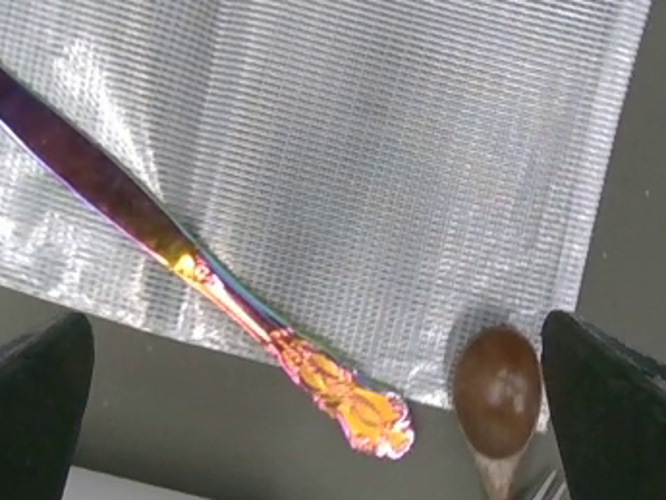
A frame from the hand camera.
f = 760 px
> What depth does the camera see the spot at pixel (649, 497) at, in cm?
About 10.2 cm
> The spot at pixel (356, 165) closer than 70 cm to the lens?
Yep
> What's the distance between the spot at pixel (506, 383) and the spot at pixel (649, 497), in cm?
About 16.8 cm
